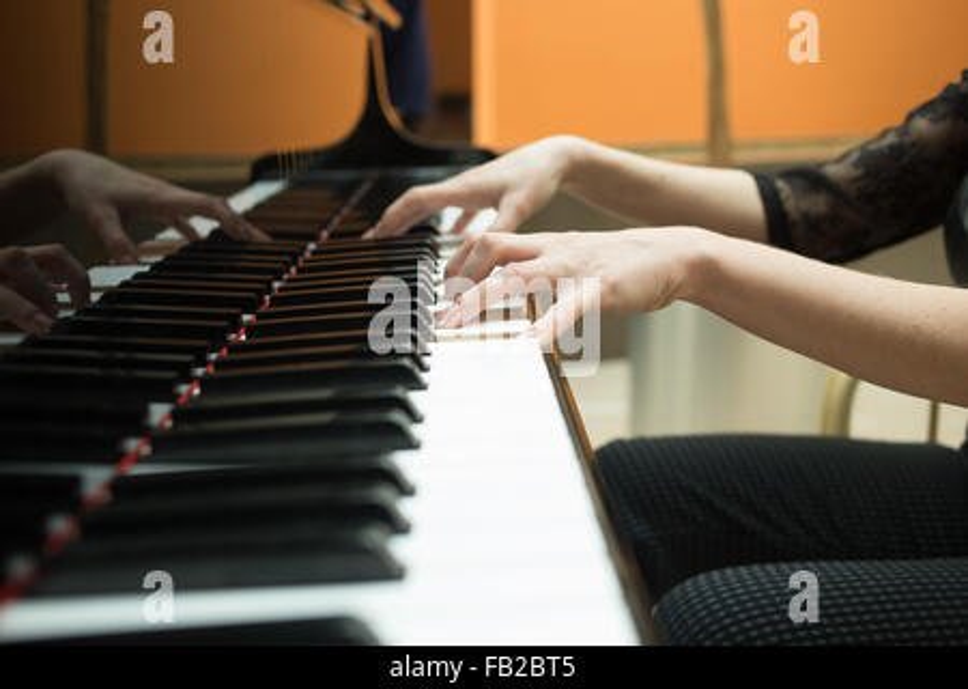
Give me the range from the camera to the black piano key at (224, 563). around 12.3 inches
Report the point-to-point distance between the black piano key at (224, 563) and the surface at (140, 446). around 2.2 inches
The surface at (536, 414) closer than the surface at (153, 113)? (yes/no) yes
I'd like to know which is nearer the camera: the surface at (140, 446) or the surface at (751, 311). the surface at (140, 446)
Next, the distance between the surface at (751, 311) and the surface at (153, 113). around 9.2 inches
